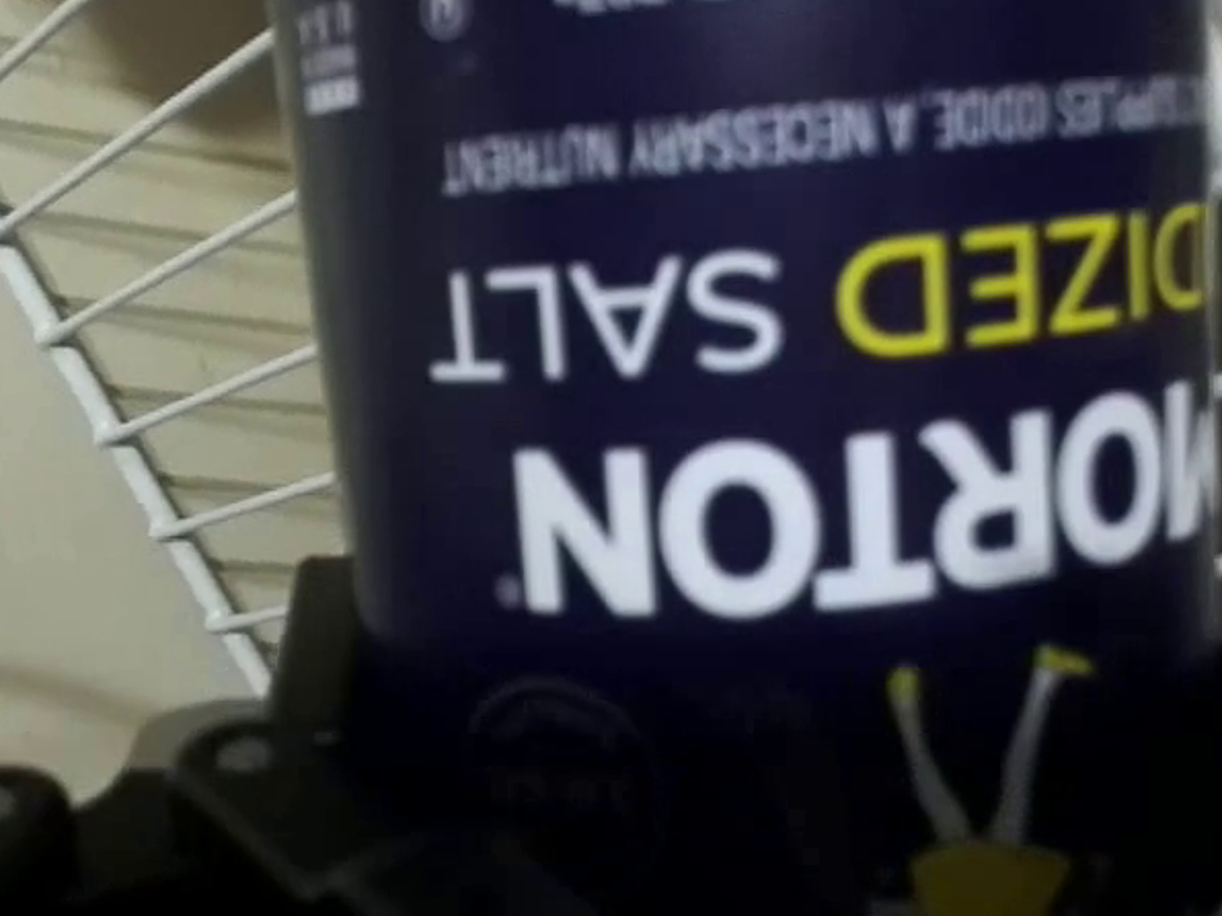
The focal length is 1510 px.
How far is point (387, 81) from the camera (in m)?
0.12
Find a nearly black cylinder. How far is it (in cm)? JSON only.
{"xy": [746, 3], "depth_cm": 10.3}
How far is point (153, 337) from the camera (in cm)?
39.0
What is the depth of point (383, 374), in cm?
12.3
